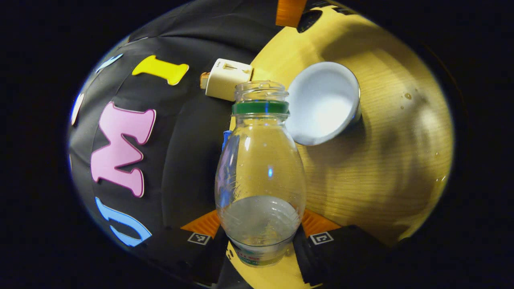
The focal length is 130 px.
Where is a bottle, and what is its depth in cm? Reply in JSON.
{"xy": [259, 188], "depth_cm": 6.9}
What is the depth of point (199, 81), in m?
0.52
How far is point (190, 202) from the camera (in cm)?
42.3
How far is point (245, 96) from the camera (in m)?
0.07
